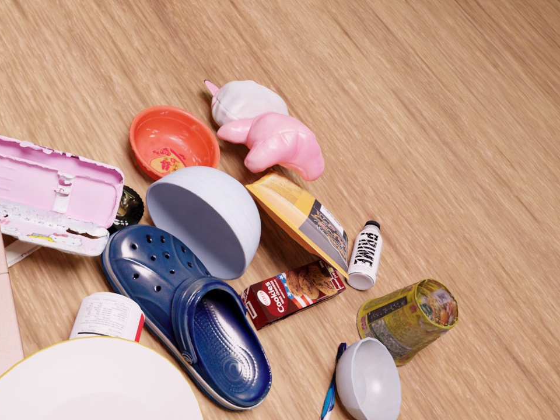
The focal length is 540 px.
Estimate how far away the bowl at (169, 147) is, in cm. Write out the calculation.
Opposite edges: (129, 141), (218, 142)
Real span ~ 12.2 cm
Span in pixels = sqrt((218 - 129)**2 + (142 - 141)**2) = 89 px
Depth = focal length * real span / span in pixels = 540 * 12.2 / 89 = 74.0 cm
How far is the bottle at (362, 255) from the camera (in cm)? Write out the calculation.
Opposite edges: (372, 220), (358, 290)
Real span ~ 10.6 cm
Span in pixels = sqrt((372 - 358)**2 + (290 - 220)**2) = 71 px
Depth = focal length * real span / span in pixels = 540 * 10.6 / 71 = 80.6 cm
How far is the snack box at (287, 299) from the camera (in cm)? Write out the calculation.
Opposite edges: (247, 310), (337, 271)
Real span ~ 12.9 cm
Span in pixels = sqrt((337 - 247)**2 + (310 - 271)**2) = 98 px
Depth = focal length * real span / span in pixels = 540 * 12.9 / 98 = 71.1 cm
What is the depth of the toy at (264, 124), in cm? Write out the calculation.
Opposite edges: (224, 84), (311, 180)
Real span ~ 19.1 cm
Span in pixels = sqrt((311 - 224)**2 + (180 - 84)**2) = 130 px
Depth = focal length * real span / span in pixels = 540 * 19.1 / 130 = 79.3 cm
